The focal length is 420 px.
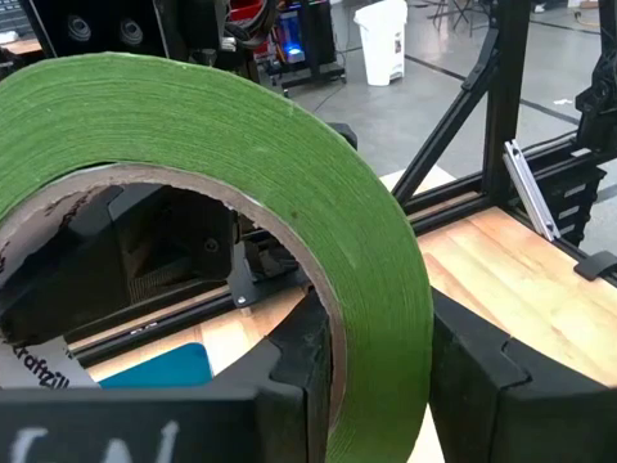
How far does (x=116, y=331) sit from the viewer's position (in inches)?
21.38

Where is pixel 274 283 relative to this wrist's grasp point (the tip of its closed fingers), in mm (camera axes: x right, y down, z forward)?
(-62, 49, 450)

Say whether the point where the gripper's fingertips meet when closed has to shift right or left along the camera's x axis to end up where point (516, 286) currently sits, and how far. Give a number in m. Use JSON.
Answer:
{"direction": "right", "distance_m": 0.240}

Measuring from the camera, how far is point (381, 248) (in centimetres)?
8.4

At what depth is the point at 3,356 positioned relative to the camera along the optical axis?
0.100m

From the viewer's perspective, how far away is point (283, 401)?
52 millimetres

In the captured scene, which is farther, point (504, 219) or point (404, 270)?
point (504, 219)

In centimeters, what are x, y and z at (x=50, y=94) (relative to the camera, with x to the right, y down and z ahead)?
(-4.8, -2.5, 8.1)

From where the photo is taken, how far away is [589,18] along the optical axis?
4.314 metres

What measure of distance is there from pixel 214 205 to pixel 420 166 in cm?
44.4

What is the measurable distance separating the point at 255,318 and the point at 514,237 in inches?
14.74

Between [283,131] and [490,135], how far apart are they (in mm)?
568

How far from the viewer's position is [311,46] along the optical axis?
368.0 cm

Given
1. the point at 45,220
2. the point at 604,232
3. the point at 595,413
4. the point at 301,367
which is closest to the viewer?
the point at 595,413

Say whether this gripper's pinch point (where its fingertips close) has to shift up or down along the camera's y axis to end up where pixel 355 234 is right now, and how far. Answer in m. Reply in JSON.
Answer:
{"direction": "up", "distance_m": 0.020}

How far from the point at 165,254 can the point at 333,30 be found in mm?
4127

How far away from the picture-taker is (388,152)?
102.20 inches

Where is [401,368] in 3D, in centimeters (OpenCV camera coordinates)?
(2.0, 2.9, 8.7)

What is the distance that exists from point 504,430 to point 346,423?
0.042 m

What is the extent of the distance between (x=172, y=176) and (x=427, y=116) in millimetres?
3095

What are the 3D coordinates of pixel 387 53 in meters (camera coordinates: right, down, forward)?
(0.660, -1.477, 3.417)

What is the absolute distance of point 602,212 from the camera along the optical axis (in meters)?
1.721

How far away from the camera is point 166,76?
0.079m

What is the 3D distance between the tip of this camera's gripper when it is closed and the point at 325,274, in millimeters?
30

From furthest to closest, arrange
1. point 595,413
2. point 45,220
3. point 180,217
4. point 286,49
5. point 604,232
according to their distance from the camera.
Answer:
point 286,49 → point 604,232 → point 180,217 → point 45,220 → point 595,413

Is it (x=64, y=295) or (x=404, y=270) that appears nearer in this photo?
(x=404, y=270)

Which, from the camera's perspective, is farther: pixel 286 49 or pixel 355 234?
pixel 286 49
